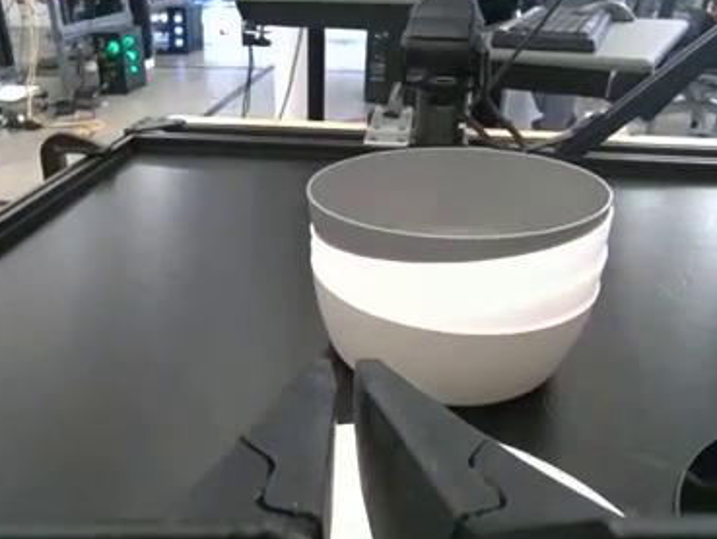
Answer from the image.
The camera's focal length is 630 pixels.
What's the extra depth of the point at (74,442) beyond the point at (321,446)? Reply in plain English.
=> From the viewpoint, the point at (74,442) is farther than the point at (321,446) by approximately 236 millimetres.
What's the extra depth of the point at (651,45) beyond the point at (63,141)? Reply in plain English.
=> From the viewpoint, the point at (651,45) is farther than the point at (63,141) by approximately 447 millimetres.
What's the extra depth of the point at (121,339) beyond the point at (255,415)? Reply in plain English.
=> From the viewpoint, the point at (121,339) is farther than the point at (255,415) by approximately 56 millimetres.
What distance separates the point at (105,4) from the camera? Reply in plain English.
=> In camera coordinates, the point at (105,4) has a depth of 4620 millimetres.
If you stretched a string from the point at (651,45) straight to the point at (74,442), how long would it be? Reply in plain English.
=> The segment joining the point at (651,45) and the point at (74,442) has a length of 1131 millimetres.
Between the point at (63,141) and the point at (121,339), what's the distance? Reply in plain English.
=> The straight-line distance between the point at (63,141) and the point at (121,339) is 383 millimetres.
